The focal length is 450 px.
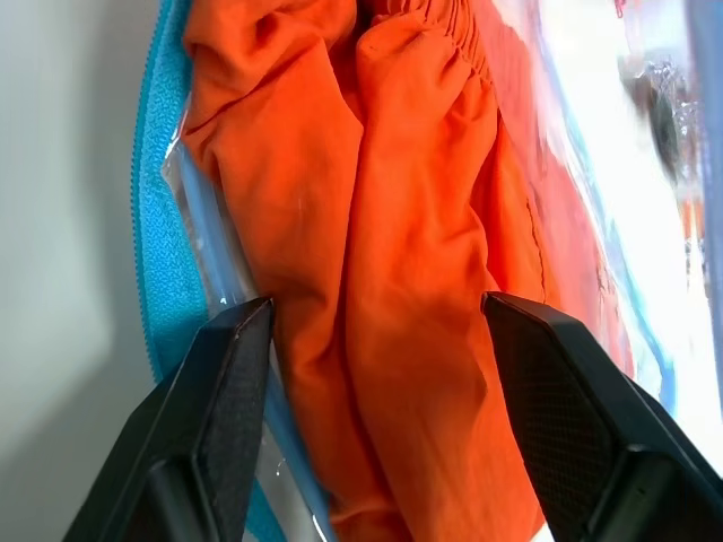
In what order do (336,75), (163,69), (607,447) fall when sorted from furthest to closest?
1. (336,75)
2. (163,69)
3. (607,447)

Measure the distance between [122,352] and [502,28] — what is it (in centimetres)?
16.8

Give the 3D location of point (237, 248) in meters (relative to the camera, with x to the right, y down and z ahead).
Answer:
(-0.025, -0.004, 0.095)

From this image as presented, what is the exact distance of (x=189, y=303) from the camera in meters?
0.086

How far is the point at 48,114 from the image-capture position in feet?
0.280

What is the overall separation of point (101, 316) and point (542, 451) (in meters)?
0.087

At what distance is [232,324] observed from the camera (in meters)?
0.078

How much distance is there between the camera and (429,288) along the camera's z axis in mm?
104

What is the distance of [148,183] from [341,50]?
0.058m

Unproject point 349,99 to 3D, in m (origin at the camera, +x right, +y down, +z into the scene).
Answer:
(-0.001, -0.040, 0.105)

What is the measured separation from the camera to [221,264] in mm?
93

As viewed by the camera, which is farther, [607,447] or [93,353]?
[93,353]

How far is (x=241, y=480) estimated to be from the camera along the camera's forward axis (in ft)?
0.243

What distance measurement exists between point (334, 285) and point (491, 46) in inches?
4.37

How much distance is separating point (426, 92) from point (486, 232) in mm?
45

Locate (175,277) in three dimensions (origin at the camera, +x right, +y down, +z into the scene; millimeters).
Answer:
(-34, 2, 85)

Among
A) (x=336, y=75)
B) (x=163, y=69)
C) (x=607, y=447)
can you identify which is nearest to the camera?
(x=607, y=447)

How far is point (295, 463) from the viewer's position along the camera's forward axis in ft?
0.330

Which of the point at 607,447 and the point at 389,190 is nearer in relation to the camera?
the point at 607,447

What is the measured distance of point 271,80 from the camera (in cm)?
9.0

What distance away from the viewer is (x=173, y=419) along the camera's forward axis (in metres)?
0.062
